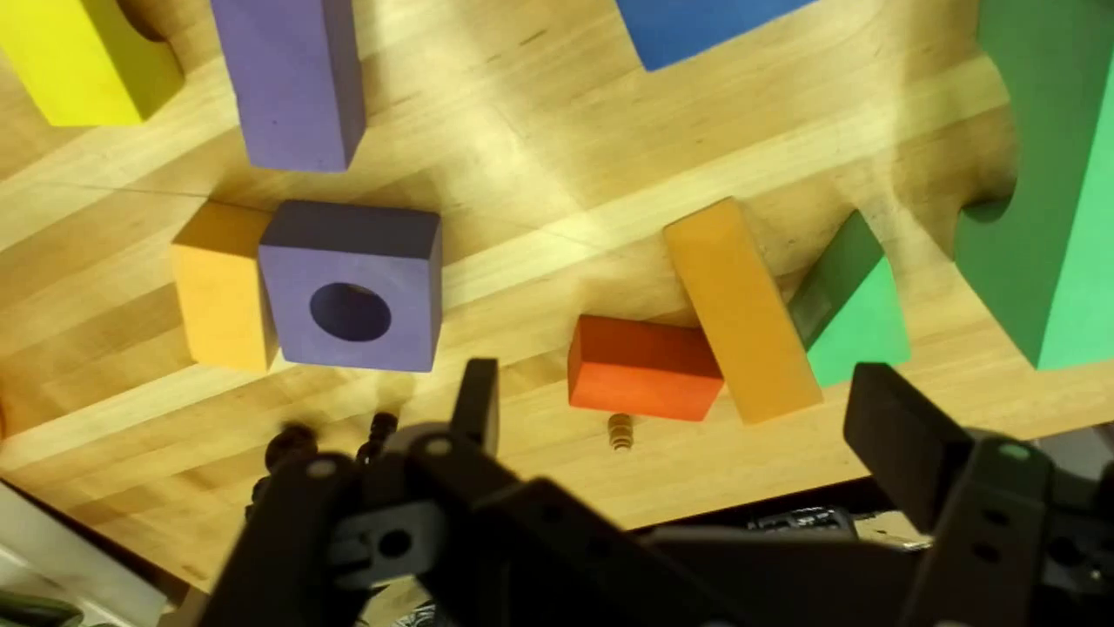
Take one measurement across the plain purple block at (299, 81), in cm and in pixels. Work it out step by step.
True size ≈ 4.7 cm
Opposite edges: (235, 91), (361, 73)
Size in the image = √((361 - 235)² + (91 - 73)²) = 127 px
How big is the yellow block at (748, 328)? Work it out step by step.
True size ≈ 9.9 cm
Opposite edges: (697, 213), (785, 412)
Size in the image = √((785 - 697)² + (412 - 213)²) = 218 px
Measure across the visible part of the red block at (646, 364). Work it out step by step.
True size ≈ 4.9 cm
Opposite edges: (640, 414), (651, 323)
Size in the image = √((651 - 640)² + (414 - 323)²) = 92 px
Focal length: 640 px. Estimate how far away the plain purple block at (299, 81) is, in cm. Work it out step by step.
Distance = focal length × true size / size in the image = 640 × 4.7 / 127 = 23.7 cm
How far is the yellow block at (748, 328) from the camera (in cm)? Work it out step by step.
Distance = focal length × true size / size in the image = 640 × 9.9 / 218 = 29.1 cm
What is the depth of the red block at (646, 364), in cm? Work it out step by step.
Distance = focal length × true size / size in the image = 640 × 4.9 / 92 = 34.1 cm
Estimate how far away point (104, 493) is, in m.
0.48
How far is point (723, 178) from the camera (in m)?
0.29
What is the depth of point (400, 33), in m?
0.25
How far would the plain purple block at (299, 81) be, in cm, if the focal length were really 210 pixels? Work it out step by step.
Distance = focal length × true size / size in the image = 210 × 4.7 / 127 = 7.8 cm
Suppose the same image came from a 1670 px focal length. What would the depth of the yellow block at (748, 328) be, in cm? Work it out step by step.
Distance = focal length × true size / size in the image = 1670 × 9.9 / 218 = 75.8 cm
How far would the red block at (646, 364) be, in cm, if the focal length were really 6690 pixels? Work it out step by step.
Distance = focal length × true size / size in the image = 6690 × 4.9 / 92 = 356.3 cm
